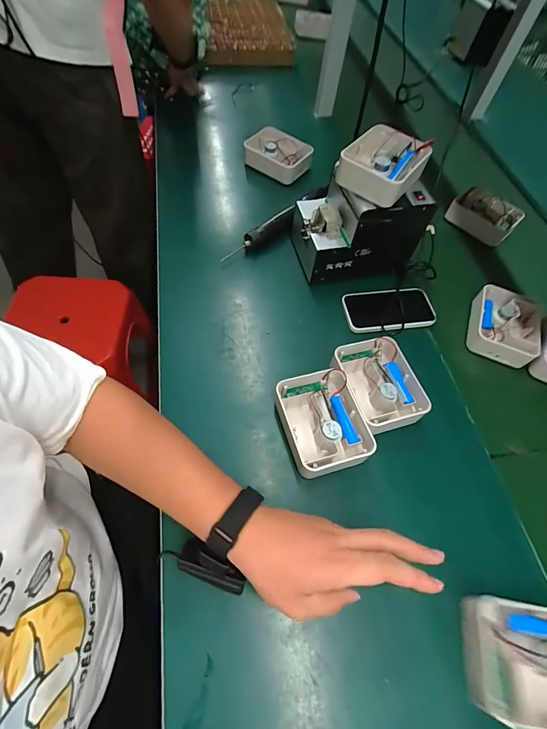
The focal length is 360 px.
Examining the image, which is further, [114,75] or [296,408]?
[114,75]

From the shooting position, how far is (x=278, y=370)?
1.746ft

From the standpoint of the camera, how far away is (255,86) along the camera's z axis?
97.9 cm

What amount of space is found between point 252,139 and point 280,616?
85.6 cm

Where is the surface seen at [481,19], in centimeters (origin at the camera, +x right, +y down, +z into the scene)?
(61.7, -102.3, 105.8)

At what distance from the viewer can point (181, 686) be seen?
1.141 ft

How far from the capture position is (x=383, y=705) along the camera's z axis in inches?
13.92

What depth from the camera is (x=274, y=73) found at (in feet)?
3.335

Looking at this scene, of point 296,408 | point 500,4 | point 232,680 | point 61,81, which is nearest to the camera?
point 232,680

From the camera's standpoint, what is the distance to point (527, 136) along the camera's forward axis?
4.045ft

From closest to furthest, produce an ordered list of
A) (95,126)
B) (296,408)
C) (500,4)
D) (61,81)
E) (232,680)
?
(232,680) → (296,408) → (61,81) → (95,126) → (500,4)

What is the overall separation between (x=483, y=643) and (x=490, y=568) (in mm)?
169

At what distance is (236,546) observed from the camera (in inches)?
12.79

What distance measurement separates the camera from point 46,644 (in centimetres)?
31.9

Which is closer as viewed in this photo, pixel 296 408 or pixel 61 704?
pixel 61 704

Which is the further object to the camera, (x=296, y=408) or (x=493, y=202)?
(x=493, y=202)

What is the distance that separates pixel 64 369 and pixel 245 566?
0.826ft

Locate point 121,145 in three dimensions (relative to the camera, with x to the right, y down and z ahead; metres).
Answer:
(-0.341, -0.491, 0.802)

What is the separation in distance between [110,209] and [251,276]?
60.3 centimetres

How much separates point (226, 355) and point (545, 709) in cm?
52.0

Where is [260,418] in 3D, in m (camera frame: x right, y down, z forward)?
(-0.018, 0.074, 0.493)

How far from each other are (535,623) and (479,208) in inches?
28.51

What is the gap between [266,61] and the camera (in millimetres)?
1004
